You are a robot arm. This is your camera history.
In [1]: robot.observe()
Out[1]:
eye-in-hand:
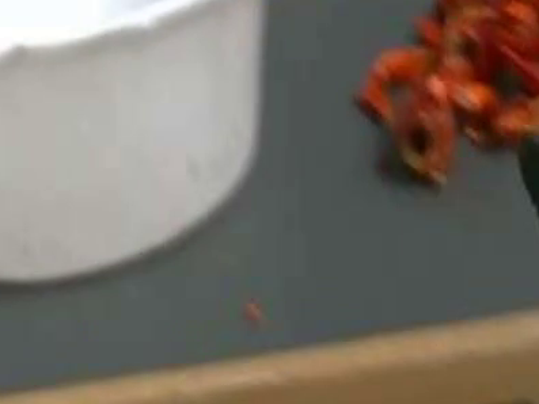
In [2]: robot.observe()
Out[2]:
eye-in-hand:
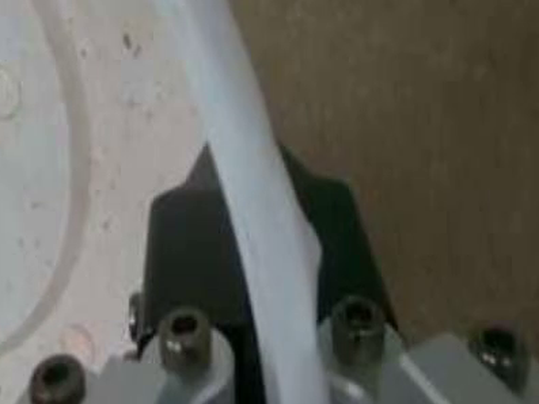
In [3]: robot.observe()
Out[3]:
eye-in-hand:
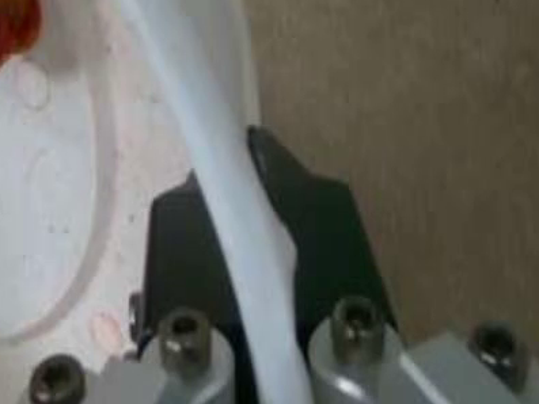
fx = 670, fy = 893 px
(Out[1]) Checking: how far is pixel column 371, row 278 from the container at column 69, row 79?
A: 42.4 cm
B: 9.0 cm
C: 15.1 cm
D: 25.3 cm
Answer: C: 15.1 cm
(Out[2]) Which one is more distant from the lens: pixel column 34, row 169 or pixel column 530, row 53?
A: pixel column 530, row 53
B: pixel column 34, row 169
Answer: A: pixel column 530, row 53
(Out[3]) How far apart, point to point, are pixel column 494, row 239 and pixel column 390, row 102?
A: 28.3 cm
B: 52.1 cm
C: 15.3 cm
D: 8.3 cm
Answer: C: 15.3 cm
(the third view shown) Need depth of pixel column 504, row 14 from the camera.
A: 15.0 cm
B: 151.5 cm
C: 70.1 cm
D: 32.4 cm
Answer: C: 70.1 cm
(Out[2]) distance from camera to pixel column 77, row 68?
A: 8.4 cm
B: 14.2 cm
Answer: B: 14.2 cm
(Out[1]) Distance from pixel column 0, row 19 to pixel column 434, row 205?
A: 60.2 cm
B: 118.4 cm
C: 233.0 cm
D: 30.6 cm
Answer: D: 30.6 cm
